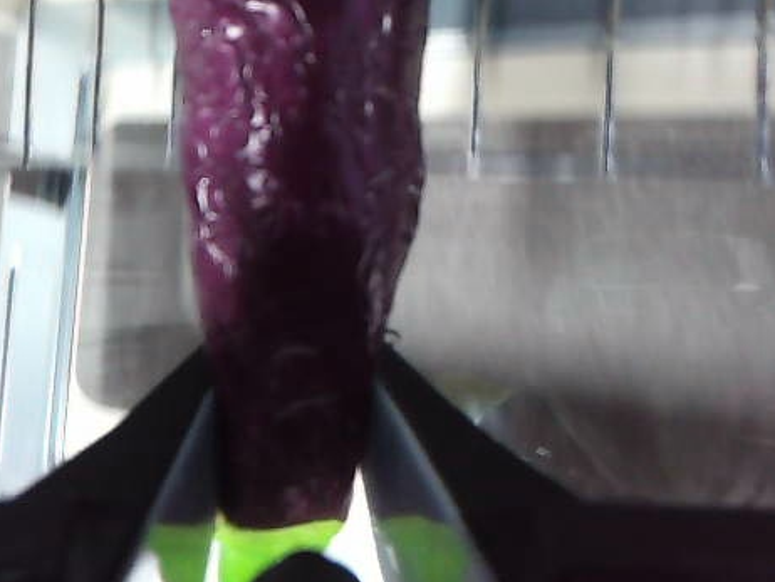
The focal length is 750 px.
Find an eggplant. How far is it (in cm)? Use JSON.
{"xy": [294, 129], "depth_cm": 8.7}
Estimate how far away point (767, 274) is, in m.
0.187
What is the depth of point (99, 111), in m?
0.279
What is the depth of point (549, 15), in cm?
19.0
